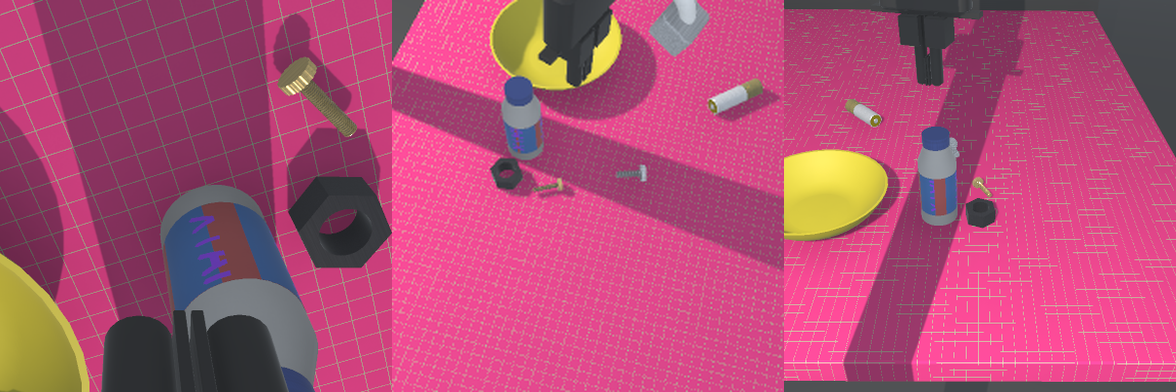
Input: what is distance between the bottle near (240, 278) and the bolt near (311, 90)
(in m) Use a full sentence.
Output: From the bottle near (240, 278) to the bolt near (311, 90) it is 0.077 metres.
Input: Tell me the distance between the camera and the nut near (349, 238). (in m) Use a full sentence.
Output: The depth of the nut near (349, 238) is 0.277 metres.
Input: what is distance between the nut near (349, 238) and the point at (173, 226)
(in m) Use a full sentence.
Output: Measured in 3D, the distance from the nut near (349, 238) to the point at (173, 226) is 0.074 metres.
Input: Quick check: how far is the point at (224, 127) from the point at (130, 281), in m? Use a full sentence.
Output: The real-world distance between the point at (224, 127) and the point at (130, 281) is approximately 0.078 metres.
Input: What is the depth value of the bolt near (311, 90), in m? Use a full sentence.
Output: The bolt near (311, 90) has a depth from the camera of 0.243 metres.
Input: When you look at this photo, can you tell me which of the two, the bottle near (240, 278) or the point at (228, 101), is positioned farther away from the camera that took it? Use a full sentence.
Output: Measured from the camera, the farther of the bottle near (240, 278) and the point at (228, 101) is the point at (228, 101).
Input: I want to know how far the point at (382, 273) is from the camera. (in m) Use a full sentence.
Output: The distance from the camera to the point at (382, 273) is 0.296 metres.
